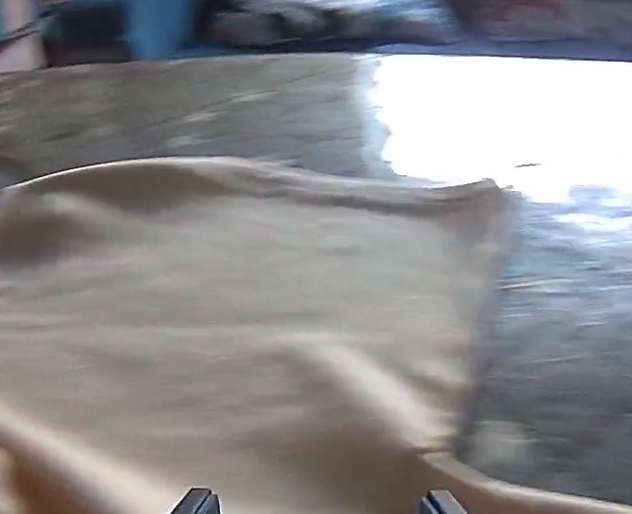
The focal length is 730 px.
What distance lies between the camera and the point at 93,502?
22.0cm

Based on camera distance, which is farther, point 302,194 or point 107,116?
point 107,116

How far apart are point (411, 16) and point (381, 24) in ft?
0.265

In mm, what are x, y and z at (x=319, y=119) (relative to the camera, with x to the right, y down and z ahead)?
(2, -97, 508)

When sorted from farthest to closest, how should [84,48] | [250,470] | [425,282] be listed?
1. [84,48]
2. [425,282]
3. [250,470]

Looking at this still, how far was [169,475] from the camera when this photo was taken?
0.241 m

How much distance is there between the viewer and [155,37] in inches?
61.10

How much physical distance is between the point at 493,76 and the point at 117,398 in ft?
1.392

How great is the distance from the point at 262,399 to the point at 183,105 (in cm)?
34.0

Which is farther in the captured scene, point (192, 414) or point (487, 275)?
point (487, 275)

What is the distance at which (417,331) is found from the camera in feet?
0.973

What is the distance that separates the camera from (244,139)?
0.486m

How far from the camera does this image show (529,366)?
28.6cm

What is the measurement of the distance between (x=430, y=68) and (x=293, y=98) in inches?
5.09

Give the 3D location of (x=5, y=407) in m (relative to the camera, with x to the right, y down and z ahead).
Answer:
(-0.125, 0.058, 0.269)

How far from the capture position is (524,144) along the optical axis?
46.2 cm

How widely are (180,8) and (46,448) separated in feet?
5.360

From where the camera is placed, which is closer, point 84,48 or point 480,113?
point 480,113

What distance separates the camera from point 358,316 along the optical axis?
0.308 m

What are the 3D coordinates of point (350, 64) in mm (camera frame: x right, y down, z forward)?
(29, -165, 607)

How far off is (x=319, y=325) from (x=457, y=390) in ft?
0.217

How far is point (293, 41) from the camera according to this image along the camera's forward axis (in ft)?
5.566

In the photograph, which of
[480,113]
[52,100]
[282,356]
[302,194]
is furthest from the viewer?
[52,100]
